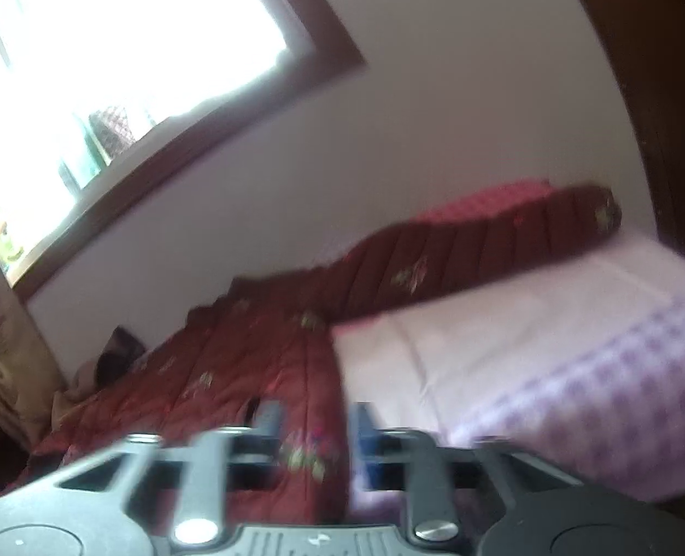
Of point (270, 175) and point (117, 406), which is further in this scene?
point (270, 175)

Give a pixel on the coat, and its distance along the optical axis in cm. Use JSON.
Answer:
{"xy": [267, 365], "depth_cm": 47.9}

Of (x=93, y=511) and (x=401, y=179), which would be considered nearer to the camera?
(x=93, y=511)

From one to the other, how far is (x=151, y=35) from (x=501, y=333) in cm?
96.6

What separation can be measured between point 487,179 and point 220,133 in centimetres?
54.4

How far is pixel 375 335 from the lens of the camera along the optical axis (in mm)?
474

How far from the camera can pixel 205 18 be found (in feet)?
2.51

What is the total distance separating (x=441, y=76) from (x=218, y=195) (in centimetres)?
51.6

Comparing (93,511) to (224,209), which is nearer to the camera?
(93,511)

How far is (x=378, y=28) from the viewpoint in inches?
27.85

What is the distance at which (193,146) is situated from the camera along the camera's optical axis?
2.629 ft

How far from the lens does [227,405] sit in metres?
0.43

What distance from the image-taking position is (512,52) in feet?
2.29

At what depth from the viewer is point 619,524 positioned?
4.8cm

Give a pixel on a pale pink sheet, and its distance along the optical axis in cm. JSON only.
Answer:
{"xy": [513, 326], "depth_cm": 34.4}

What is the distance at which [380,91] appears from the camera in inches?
29.46

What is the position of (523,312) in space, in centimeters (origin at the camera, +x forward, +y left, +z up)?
(35.6, -16.7, -2.8)

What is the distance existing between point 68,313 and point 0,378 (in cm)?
30.0

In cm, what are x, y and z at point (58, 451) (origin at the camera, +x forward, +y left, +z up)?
(54.4, 48.9, -29.1)
